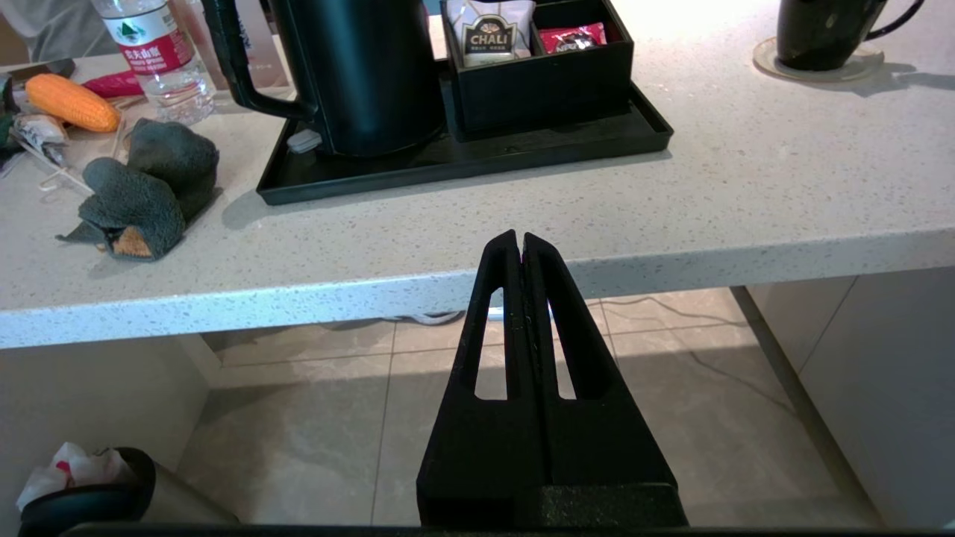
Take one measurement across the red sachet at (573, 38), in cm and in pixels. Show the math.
Real size ≈ 6.3 cm
Edge pixels: (543, 42), (605, 34)
Size in the image = √((605 - 543)² + (42 - 34)²) = 63 px
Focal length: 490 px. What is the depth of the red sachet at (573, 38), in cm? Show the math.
Distance = focal length × real size / size in the image = 490 × 6.3 / 63 = 49.0 cm
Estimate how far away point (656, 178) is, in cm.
40.3
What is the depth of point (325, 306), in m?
0.362
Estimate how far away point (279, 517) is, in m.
1.115
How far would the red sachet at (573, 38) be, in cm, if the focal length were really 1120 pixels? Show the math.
Distance = focal length × real size / size in the image = 1120 × 6.3 / 63 = 112.0 cm
